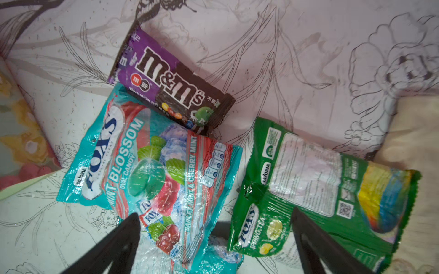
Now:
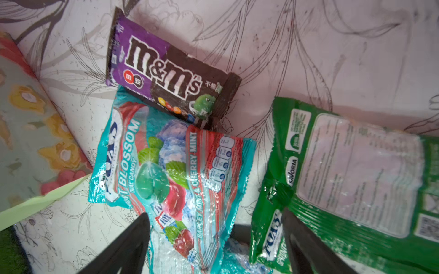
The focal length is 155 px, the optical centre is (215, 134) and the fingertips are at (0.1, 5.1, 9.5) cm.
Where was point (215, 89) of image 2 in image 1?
[215, 104]
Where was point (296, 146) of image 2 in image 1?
[270, 154]
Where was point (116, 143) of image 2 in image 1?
[112, 138]
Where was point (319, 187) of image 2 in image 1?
[284, 183]
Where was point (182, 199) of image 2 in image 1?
[174, 195]
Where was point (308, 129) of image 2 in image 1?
[279, 142]
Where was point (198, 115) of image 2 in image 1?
[197, 122]
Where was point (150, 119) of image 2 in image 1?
[154, 120]
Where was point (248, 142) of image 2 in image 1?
[236, 148]
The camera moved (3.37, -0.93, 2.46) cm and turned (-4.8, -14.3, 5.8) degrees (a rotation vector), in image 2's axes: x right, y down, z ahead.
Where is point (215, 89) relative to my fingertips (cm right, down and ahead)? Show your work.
Same point in image 1: (215, 104)
Lens distortion: small
Corrected for the turn = (215, 104) rotated by (4.8, 14.3, -5.8) degrees = (251, 87)
Disparity in x = 251 − 215 = 36 px
Pixels from centre = 251 − 215 = 36 px
Depth = (focal length × move right − pixels from centre × move ahead) / disparity = (155 × 3.37 − 36 × 2.46) / 36 = (522.35 − 88.56) / 36 = 433.79 / 36 = 12.0 cm
Right of the camera ≈ 0.0 cm
Down from the camera ≈ -3.2 cm
From the fingertips = (right, down, depth) − fingertips = (0.0, -3.2, 12.0) − (0.1, 5.1, 9.5) = (-0.1, -8.3, 2.5) cm
Between the fingers? no
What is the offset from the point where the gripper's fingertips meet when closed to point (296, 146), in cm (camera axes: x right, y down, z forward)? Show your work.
Same point in image 1: (270, 154)
Lens distortion: small
Corrected for the turn = (270, 154) rotated by (4.8, 14.3, -5.8) degrees = (320, 134)
Disparity in x = 320 − 296 = 24 px
Pixels from centre = 320 − 215 = 105 px
Depth = (focal length × move right − pixels from centre × move ahead) / disparity = (155 × 3.37 − 105 × 2.46) / 24 = (522.35 − 258.3) / 24 = 264.05 / 24 = 11.0 cm
Right of the camera = (x − centre x) × depth / focal length = (296 − 215) × 11.0 / 155 = 5.7 cm
Down from the camera = (y − centre y) × depth / focal length = (146 − 134) × 11.0 / 155 = 0.9 cm
From the fingertips = (right, down, depth) − fingertips = (5.7, 0.9, 11.0) − (0.1, 5.1, 9.5) = (5.6, -4.2, 1.5) cm
Between the fingers? no
